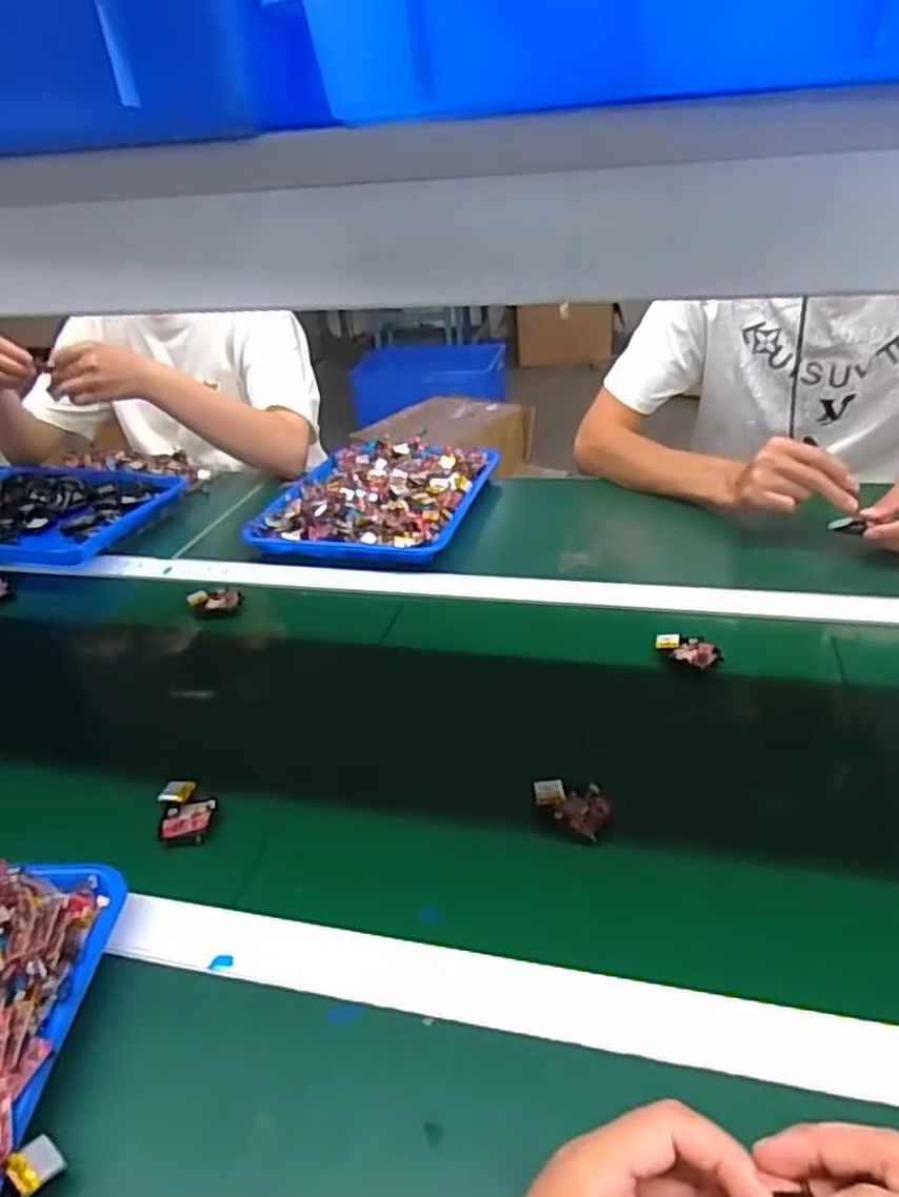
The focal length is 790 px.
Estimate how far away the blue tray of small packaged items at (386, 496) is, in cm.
99.7
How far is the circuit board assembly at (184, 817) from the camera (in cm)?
56.2
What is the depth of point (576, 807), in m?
0.54
